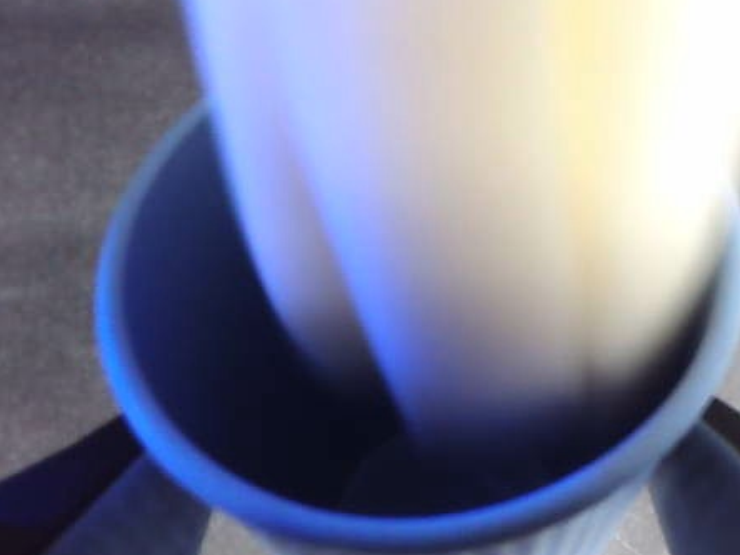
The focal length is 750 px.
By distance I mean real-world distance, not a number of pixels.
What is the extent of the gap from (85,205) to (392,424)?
0.083m

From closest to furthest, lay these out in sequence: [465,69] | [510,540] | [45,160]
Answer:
[510,540], [465,69], [45,160]

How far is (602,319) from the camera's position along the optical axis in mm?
102

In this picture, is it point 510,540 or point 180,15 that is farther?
point 180,15

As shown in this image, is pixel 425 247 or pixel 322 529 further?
pixel 425 247

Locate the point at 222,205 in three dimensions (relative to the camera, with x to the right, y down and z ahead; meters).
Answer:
(-0.021, -0.010, 0.107)

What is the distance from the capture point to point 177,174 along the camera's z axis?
9.7 cm

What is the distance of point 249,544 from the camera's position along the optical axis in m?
0.264

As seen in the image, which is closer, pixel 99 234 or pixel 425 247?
pixel 425 247

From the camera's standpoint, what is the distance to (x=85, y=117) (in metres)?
0.165

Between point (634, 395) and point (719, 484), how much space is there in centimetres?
1.6

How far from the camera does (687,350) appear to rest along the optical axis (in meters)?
0.090

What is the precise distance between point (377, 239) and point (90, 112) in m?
0.094

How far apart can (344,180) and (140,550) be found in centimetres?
5.3

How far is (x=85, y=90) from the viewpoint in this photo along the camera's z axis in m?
0.162

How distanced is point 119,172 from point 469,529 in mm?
134

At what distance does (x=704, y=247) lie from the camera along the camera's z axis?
8.7 centimetres

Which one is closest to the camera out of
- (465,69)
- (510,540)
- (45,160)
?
(510,540)

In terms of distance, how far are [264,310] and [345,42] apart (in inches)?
1.89

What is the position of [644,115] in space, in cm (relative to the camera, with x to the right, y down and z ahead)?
(3.5, -2.1, 9.3)

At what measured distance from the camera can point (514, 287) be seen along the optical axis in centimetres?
10.0

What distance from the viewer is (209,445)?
0.096m

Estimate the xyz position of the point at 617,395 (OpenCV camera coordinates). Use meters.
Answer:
(0.036, 0.017, 0.107)
